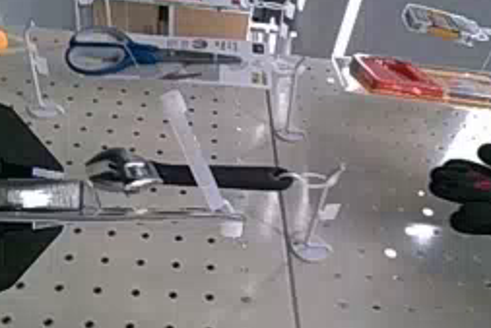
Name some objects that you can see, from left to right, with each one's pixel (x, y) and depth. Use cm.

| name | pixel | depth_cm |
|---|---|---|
| white pegboard hook | [43, 107] | 47.3 |
| blue scissors | [96, 51] | 42.2 |
| white pegboard hook | [286, 109] | 54.6 |
| white pegboard hook | [309, 247] | 38.1 |

